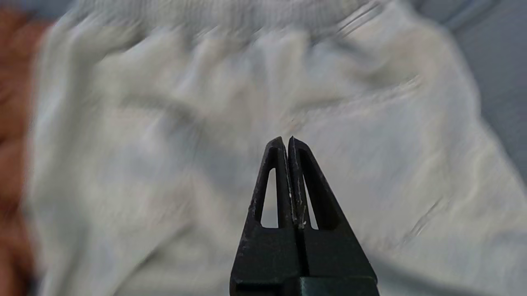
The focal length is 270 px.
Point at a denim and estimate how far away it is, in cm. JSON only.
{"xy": [164, 143], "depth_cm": 28.7}
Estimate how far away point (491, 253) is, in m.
0.265
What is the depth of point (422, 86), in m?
0.239
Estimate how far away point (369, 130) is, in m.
0.249
